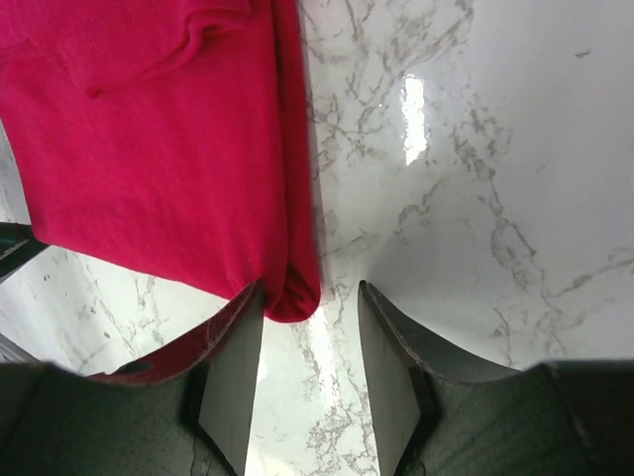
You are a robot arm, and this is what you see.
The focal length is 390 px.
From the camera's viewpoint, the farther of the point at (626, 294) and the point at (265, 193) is the point at (265, 193).
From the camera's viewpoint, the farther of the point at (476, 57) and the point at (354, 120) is the point at (354, 120).
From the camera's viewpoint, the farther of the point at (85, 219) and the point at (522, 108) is the point at (85, 219).
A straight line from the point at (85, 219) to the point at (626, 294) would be 25 centimetres long.
